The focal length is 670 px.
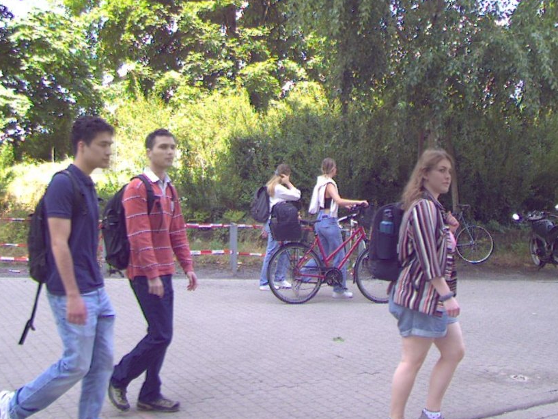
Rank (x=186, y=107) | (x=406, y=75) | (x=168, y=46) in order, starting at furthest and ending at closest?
(x=168, y=46) > (x=186, y=107) > (x=406, y=75)

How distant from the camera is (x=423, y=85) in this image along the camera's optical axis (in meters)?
11.3

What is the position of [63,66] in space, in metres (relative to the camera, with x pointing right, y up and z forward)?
(-5.57, 3.54, 17.12)

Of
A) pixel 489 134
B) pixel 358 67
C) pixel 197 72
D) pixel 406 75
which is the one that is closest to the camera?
pixel 406 75

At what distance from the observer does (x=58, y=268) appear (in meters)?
3.36

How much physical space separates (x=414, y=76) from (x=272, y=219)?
351 centimetres

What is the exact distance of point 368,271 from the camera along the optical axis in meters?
4.00

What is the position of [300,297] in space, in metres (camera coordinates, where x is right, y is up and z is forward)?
(0.25, -1.02, 8.21)

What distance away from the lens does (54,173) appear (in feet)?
11.5

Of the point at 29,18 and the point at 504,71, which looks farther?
the point at 29,18

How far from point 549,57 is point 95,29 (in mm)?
19154

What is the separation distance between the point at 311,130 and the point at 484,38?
6030mm

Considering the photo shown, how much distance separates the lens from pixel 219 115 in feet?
55.1

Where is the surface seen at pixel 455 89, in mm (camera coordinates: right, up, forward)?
(2658, 1743, 10212)

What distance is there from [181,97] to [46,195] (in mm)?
14943

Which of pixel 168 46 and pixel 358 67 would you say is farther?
pixel 168 46

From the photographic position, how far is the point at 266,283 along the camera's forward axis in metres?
8.24

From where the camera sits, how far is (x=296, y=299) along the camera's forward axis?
8.22 metres

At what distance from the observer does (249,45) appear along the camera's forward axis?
22599mm

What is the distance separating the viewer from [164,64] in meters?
23.9

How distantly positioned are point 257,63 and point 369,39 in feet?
34.1

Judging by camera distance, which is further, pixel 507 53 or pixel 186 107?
pixel 186 107

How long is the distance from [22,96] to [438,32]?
10.2 meters
